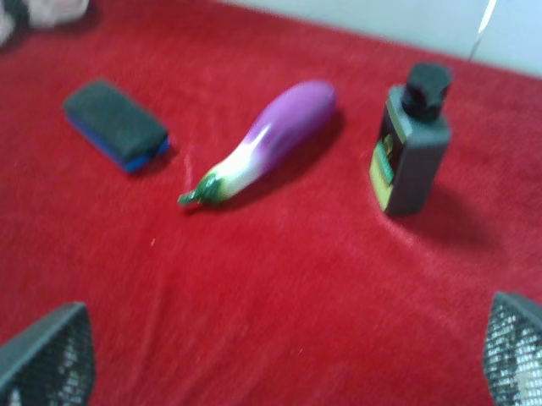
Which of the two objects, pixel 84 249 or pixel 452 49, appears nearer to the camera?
pixel 84 249

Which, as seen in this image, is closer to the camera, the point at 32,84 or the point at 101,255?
the point at 101,255

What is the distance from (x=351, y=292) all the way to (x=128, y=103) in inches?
11.39

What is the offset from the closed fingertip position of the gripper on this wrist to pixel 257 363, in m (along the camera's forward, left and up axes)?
(0.257, 0.013, -0.085)

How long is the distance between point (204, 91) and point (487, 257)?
0.33 meters

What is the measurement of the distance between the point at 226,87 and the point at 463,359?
365 mm

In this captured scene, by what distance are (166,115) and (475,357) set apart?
37.1 centimetres

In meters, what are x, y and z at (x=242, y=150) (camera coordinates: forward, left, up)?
(0.460, 0.024, 0.051)

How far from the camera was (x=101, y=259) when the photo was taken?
17.11 inches

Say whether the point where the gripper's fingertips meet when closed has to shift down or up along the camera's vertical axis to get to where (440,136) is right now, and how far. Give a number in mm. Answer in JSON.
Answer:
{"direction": "up", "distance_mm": 82}

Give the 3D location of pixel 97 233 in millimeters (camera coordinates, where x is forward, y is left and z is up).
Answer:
(450, 150, -24)

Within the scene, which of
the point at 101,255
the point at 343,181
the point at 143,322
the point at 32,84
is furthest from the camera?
the point at 32,84

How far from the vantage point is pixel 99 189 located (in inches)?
18.92

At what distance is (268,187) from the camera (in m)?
0.47

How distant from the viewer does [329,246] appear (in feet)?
1.42

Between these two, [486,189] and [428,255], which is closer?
[428,255]

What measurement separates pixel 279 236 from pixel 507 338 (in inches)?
12.89

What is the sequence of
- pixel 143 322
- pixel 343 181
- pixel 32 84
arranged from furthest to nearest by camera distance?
pixel 32 84 > pixel 343 181 > pixel 143 322

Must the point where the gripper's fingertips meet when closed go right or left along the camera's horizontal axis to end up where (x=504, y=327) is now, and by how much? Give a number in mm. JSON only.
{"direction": "right", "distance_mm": 49}

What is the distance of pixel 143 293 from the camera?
41.5cm

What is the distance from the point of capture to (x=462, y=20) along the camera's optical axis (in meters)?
0.57

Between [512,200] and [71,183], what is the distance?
1.331 feet

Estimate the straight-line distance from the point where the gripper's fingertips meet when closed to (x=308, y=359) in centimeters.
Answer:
27.1

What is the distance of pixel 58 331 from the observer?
10.8 cm

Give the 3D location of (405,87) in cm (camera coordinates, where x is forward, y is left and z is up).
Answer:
(37.2, -9.9, 8.6)

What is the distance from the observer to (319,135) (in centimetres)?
51.3

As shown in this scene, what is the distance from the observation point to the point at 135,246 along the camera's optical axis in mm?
441
